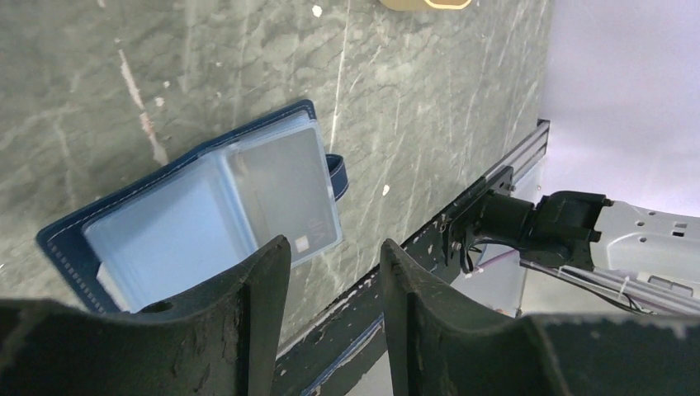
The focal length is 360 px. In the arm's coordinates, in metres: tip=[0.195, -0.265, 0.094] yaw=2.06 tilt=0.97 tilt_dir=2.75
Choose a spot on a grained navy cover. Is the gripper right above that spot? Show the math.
Grained navy cover: pixel (62, 241)
Spot straight below the gripper: (233, 200)
Gap right in the image ≈ -0.077 m
Gap up in the image ≈ 0.000 m
Image right, in the arm's axes = (cos(yaw), sin(yaw)) = (cos(2.06), sin(2.06)) = (-0.470, 0.883)
Image up, in the arm's axes = (-sin(yaw), cos(yaw)) = (-0.883, -0.470)
Move = gap right · image right + gap up · image up = -0.077 · (-0.470, 0.883) + 0.000 · (-0.883, -0.470) = (0.036, -0.068) m
Goal = tip + move = (0.195, -0.265) + (0.036, -0.068) = (0.231, -0.333) m
Distance to move = √(0.036² + (-0.068)²) = 0.077 m
Lined up (within 0.02 m)? 0.077 ≥ 0.02, so no
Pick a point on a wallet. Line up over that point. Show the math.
Wallet: pixel (253, 187)
Spot straight below the gripper: (233, 200)
Gap right in the image ≈ 0.012 m
Gap up in the image ≈ 0.006 m
Image right, in the arm's axes = (cos(yaw), sin(yaw)) = (cos(2.06), sin(2.06)) = (-0.470, 0.883)
Image up, in the arm's axes = (-sin(yaw), cos(yaw)) = (-0.883, -0.470)
Move = gap right · image right + gap up · image up = 0.012 · (-0.470, 0.883) + 0.006 · (-0.883, -0.470) = (-0.011, 0.008) m
Goal = tip + move = (0.195, -0.265) + (-0.011, 0.008) = (0.184, -0.257) m
Distance to move = √((-0.011)² + 0.008²) = 0.014 m
Already lined up (within 0.02 m)? 0.014 < 0.02, so yes
